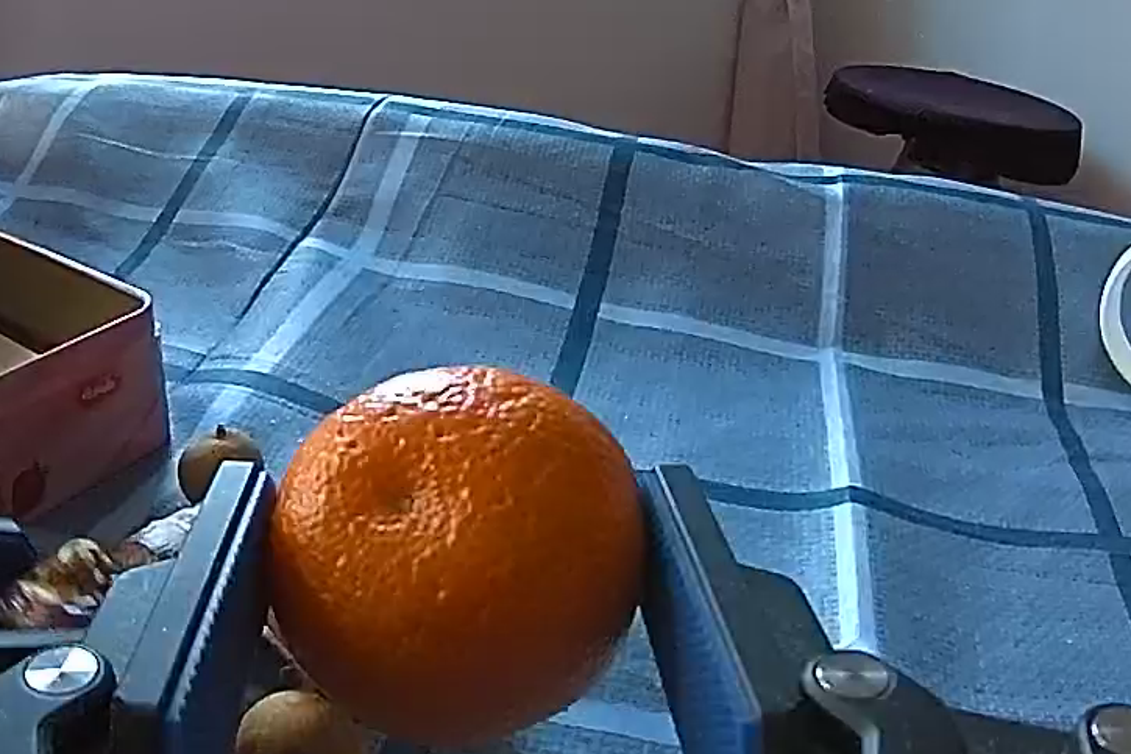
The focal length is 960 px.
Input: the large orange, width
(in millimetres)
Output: It measures about 42 millimeters.
